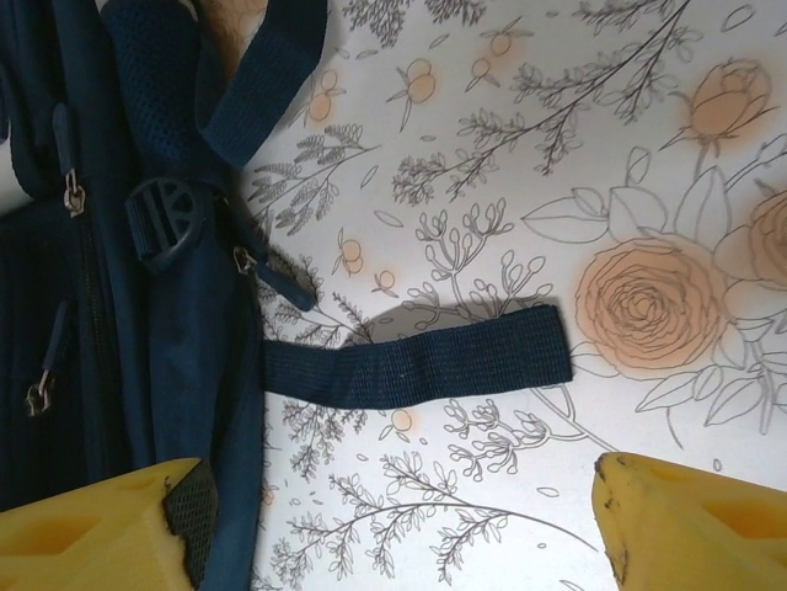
**In a sideways sweep starting at the far left edge of the camera view, does the gripper line up with the plastic buckle before or after its current spot?**
before

**From the camera's view, which side of the gripper, right or left, is opposite the side the plastic buckle is on?**
right

